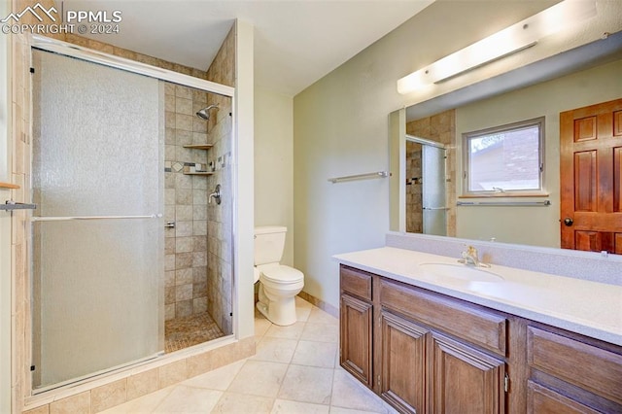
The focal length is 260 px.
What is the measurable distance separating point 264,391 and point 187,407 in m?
0.43

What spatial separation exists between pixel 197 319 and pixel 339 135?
225cm

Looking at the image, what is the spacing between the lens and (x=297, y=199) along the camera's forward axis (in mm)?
3146

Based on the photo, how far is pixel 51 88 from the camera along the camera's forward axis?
4.69 ft

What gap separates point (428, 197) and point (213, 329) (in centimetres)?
207

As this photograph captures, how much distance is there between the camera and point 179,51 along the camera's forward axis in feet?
7.59

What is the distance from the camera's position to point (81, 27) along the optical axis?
1.95 m

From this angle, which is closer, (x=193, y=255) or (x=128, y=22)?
(x=128, y=22)

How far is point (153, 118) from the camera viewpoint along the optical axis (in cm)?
169

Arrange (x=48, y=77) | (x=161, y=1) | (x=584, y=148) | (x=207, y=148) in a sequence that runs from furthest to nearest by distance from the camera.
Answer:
(x=207, y=148) → (x=161, y=1) → (x=48, y=77) → (x=584, y=148)

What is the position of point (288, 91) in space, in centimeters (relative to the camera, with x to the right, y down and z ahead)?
(-27, -135, 305)

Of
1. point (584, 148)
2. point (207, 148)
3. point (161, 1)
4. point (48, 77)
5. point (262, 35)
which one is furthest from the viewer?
point (207, 148)

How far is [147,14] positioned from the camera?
1802mm

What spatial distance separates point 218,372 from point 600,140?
2.44 m

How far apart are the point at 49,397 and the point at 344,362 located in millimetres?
1597

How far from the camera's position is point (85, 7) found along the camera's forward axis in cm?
173

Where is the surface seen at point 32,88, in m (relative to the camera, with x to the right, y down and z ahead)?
(-1.46, -0.62, 1.36)

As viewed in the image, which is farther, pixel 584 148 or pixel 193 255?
pixel 193 255

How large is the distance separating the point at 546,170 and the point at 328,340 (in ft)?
6.13

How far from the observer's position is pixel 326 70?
2.59 metres

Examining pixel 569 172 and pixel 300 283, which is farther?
pixel 300 283

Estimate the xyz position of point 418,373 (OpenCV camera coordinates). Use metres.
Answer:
(0.50, 0.78, 1.21)

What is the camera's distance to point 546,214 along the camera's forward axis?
1.28m
